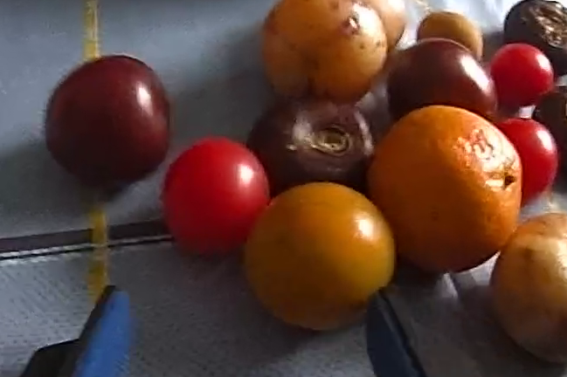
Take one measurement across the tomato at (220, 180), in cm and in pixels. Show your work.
True size ≈ 3.3 cm
Edge pixels: (180, 246), (243, 144)
Apparent size = √((243 - 180)² + (246 - 144)²) = 120 px
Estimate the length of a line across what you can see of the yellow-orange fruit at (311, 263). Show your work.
True size ≈ 3.7 cm
Edge pixels: (270, 312), (367, 199)
Apparent size = √((367 - 270)² + (312 - 199)²) = 149 px
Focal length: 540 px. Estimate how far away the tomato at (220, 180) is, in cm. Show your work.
Distance from the camera = focal length · true size / apparent size = 540 · 3.3 / 120 = 14.8 cm
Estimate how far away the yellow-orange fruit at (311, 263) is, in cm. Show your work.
Distance from the camera = focal length · true size / apparent size = 540 · 3.7 / 149 = 13.4 cm
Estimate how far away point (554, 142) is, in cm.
16.4
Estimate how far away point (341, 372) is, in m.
0.133
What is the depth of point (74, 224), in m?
0.158
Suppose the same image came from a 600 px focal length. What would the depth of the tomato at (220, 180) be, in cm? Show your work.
Distance from the camera = focal length · true size / apparent size = 600 · 3.3 / 120 = 16.5 cm
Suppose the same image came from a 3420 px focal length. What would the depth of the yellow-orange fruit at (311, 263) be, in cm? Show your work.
Distance from the camera = focal length · true size / apparent size = 3420 · 3.7 / 149 = 84.9 cm
